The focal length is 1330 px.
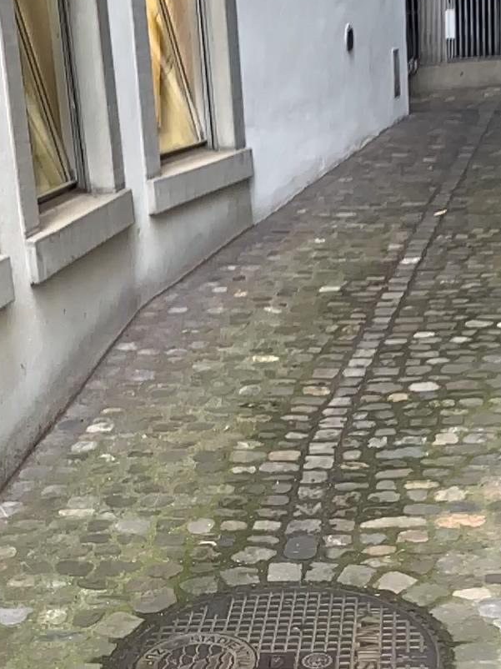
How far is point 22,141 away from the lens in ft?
13.4

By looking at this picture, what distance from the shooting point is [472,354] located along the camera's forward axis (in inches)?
181

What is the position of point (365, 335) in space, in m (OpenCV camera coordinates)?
(0.42, 0.00, 4.90)

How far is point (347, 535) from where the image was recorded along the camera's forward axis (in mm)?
3385

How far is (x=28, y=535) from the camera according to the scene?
3.53 m

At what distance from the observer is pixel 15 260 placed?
393 centimetres

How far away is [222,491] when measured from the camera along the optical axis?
12.1ft

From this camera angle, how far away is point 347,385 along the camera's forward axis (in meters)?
4.42

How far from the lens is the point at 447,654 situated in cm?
280

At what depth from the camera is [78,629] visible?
3.02 metres
